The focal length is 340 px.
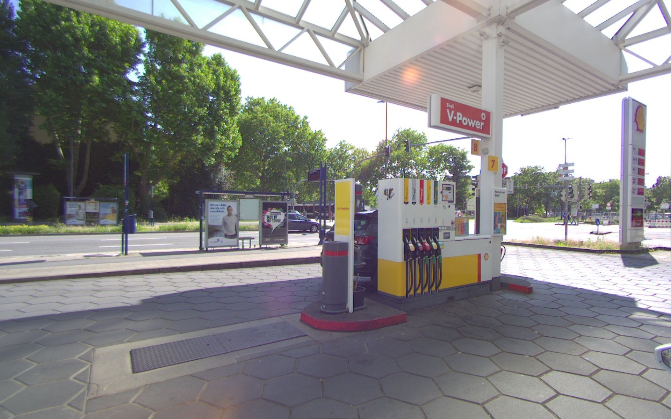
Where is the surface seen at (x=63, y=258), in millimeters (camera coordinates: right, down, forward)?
(-8445, 1376, 10560)

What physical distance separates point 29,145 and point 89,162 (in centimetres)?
529

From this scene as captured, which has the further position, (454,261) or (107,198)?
(107,198)

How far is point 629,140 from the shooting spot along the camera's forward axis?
1439 cm

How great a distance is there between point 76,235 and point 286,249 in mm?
13709

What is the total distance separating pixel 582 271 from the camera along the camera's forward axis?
27.2 ft

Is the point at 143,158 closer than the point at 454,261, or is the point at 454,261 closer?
the point at 454,261

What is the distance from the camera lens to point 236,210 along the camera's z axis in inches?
559

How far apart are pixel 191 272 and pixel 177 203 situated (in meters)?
35.8

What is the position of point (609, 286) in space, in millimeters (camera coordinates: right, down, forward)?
(5394, 1430, 6840)

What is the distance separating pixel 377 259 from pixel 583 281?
5.03m

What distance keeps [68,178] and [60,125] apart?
6.54m

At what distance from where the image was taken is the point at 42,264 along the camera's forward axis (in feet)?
30.5

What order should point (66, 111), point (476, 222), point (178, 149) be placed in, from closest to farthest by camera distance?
point (476, 222) < point (66, 111) < point (178, 149)

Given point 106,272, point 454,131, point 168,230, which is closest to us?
point 454,131

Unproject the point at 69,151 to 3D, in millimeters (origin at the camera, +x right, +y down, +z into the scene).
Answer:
(-30150, -6558, 38533)

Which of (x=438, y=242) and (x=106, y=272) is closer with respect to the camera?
(x=438, y=242)

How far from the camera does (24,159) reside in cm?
3630

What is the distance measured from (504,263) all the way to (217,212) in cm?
1050

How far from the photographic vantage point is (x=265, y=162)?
6023cm

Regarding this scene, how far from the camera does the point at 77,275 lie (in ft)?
24.4

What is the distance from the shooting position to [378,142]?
244ft

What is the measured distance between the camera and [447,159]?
223 ft
